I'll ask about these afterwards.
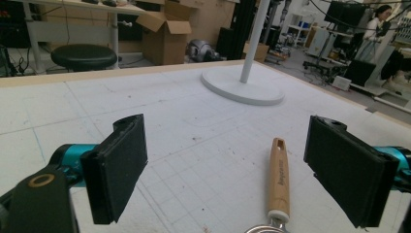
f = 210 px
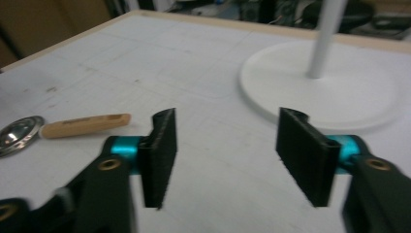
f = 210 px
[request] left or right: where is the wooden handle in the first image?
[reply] right
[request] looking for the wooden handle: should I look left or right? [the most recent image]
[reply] left
